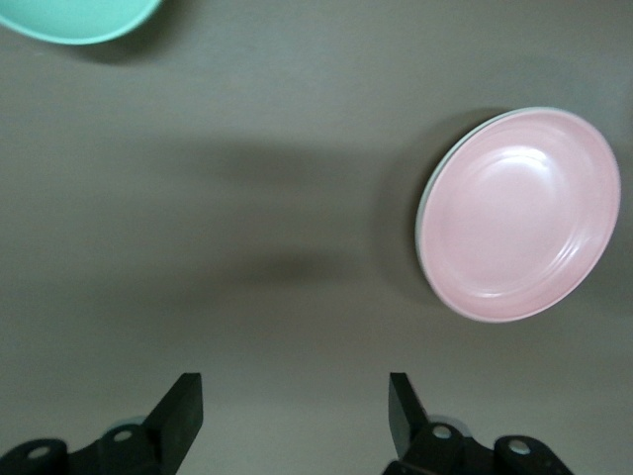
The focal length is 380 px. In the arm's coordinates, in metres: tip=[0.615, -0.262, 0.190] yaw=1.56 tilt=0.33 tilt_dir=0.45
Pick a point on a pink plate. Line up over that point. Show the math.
Pink plate: pixel (517, 213)
Going straight down, the gripper lands at: (273, 229)
Offset right in the picture ~ 0.234 m
Offset up in the picture ~ 0.004 m
Picture right, in the arm's axes = (cos(yaw), sin(yaw)) = (cos(1.56), sin(1.56)) = (0.011, 1.000)
Picture up, in the arm's axes = (-sin(yaw), cos(yaw)) = (-1.000, 0.011)
Move = offset right * picture right + offset up * picture up = 0.234 * (0.011, 1.000) + 0.004 * (-1.000, 0.011) = (-0.001, 0.234) m
Goal = tip + move = (0.615, -0.262) + (-0.001, 0.234) = (0.614, -0.028) m
Length of the move = sqrt((-0.001)**2 + 0.234**2) = 0.234 m
Lined up to begin with (within 0.02 m)? 0.234 >= 0.02, so no
